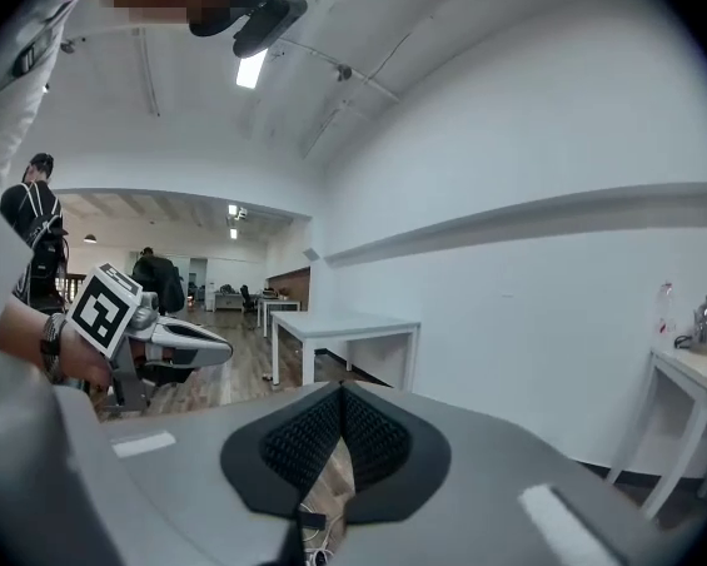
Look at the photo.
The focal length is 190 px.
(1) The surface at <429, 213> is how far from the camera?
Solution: 132.0cm
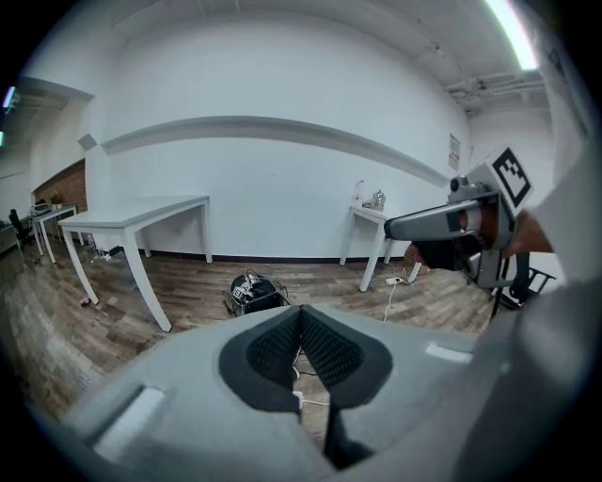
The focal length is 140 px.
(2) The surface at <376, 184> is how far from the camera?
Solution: 151.8cm
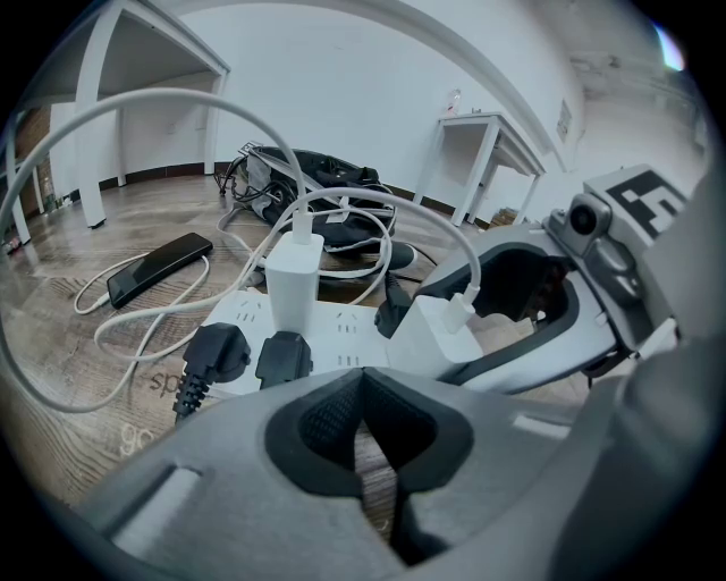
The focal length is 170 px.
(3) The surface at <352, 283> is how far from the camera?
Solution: 23.0cm
